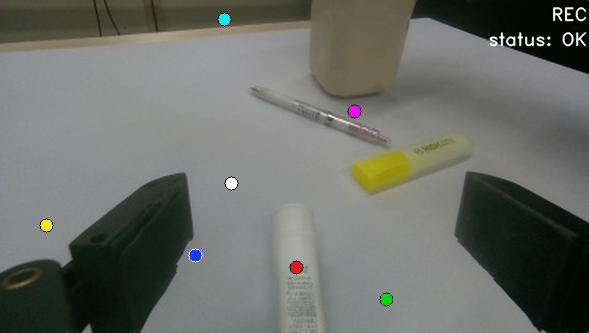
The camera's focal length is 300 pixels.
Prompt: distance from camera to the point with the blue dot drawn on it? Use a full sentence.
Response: From the lens, the point with the blue dot drawn on it is about 167 millimetres away.

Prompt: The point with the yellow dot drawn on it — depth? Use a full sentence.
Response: The estimated depth of the point with the yellow dot drawn on it from the camera is 171 millimetres.

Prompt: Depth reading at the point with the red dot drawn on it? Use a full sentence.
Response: Relative to the camera, the point with the red dot drawn on it sits at a depth of 141 millimetres.

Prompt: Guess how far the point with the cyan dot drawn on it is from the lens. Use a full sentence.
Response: The camera sees the point with the cyan dot drawn on it at a depth of 1538 millimetres.

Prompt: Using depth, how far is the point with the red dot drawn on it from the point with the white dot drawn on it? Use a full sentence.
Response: Straight-line distance, the point with the red dot drawn on it to the point with the white dot drawn on it: 90 millimetres.

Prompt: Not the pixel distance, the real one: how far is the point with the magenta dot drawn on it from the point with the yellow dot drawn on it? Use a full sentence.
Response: The 3D distance between the point with the magenta dot drawn on it and the point with the yellow dot drawn on it comes to 259 millimetres.

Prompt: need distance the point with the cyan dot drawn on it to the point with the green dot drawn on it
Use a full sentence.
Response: The actual distance between the point with the cyan dot drawn on it and the point with the green dot drawn on it is close to 1657 millimetres.

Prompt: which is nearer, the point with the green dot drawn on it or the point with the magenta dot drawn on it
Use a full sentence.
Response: In the depth comparison of the point with the green dot drawn on it and the point with the magenta dot drawn on it, the closer one is the point with the green dot drawn on it.

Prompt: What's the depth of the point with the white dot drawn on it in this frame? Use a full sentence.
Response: The point with the white dot drawn on it lies at roughly 211 millimetres from the camera.

